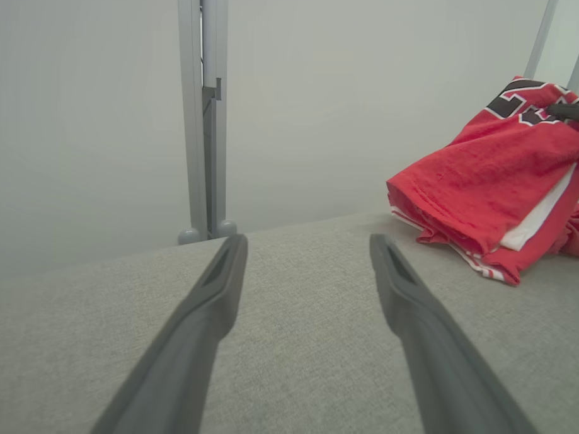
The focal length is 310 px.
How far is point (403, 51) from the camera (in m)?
0.680
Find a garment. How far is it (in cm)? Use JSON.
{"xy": [489, 176], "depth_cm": 31.2}
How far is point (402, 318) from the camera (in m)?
0.080
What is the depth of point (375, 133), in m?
0.733
